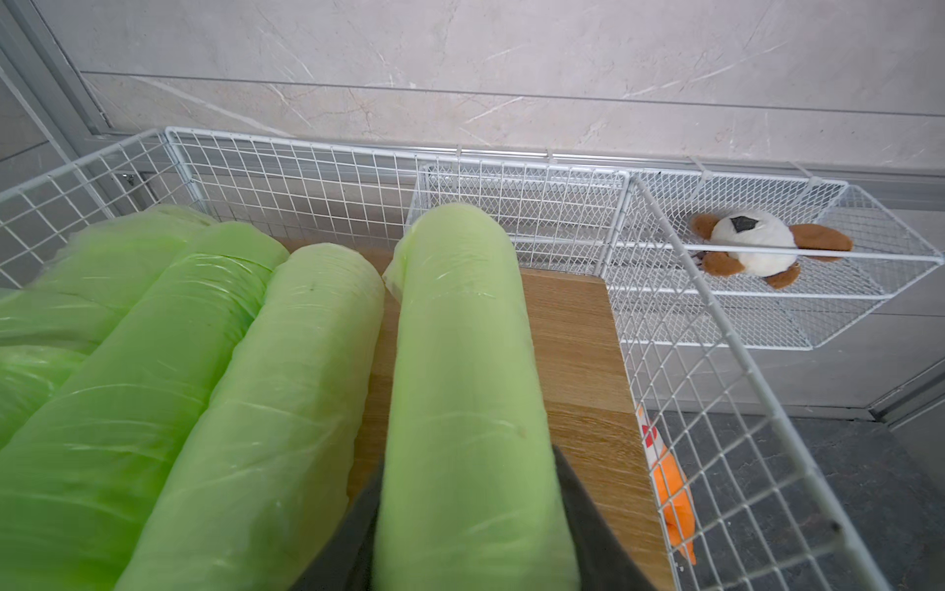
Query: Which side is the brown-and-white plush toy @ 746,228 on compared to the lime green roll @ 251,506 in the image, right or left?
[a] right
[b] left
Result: a
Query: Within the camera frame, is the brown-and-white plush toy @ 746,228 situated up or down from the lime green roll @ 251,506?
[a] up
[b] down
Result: a
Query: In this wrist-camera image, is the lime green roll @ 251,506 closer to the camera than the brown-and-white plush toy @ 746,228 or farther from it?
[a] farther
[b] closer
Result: b
